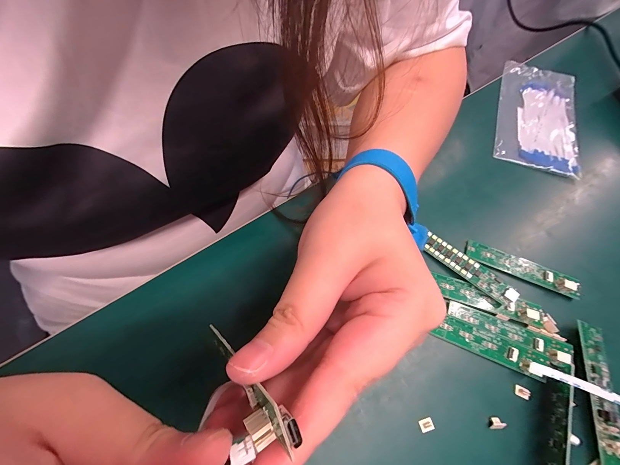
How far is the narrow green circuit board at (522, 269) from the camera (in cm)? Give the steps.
Endpoints: (465, 247), (579, 290)
Physical size ≈ 9.4 cm
Apparent size = √((579 − 465)² + (290 − 247)²) = 122 px
Focal length ≈ 270 px
Distance = focal length × physical size ÷ apparent size = 270 × 9.4 ÷ 122 = 20.8 cm
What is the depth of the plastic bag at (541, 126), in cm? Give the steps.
Endpoints: (537, 67), (537, 169)
Physical size ≈ 11.4 cm
Apparent size = 169 − 67 = 102 px
Distance = focal length × physical size ÷ apparent size = 270 × 11.4 ÷ 102 = 30.2 cm
